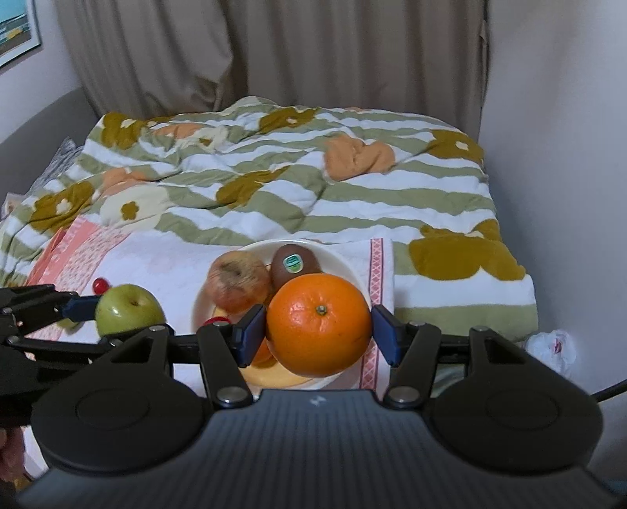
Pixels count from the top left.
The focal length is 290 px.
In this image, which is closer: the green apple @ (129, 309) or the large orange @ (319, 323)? the large orange
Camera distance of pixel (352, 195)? about 77.7 centimeters
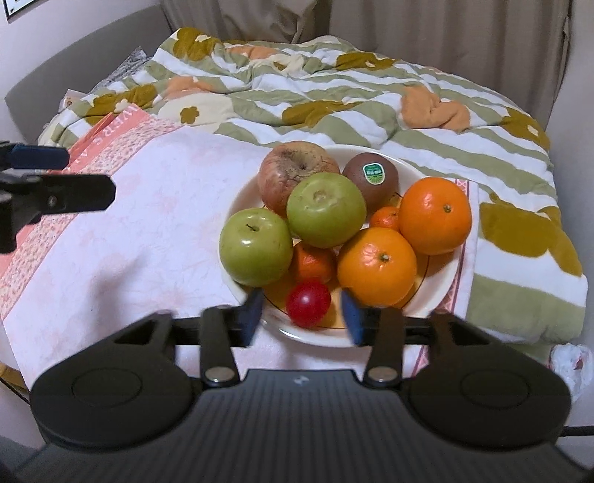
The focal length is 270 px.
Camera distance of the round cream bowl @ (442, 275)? about 18.7 centimeters
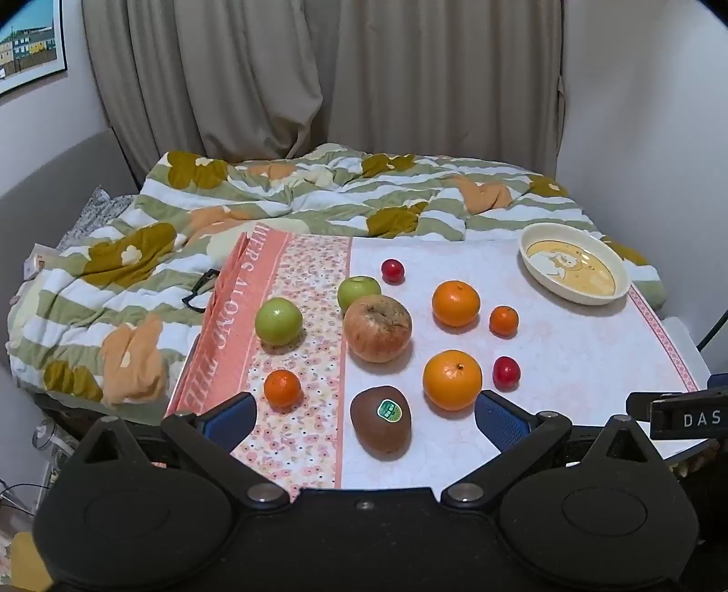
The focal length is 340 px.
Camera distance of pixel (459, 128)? about 137.1 centimeters
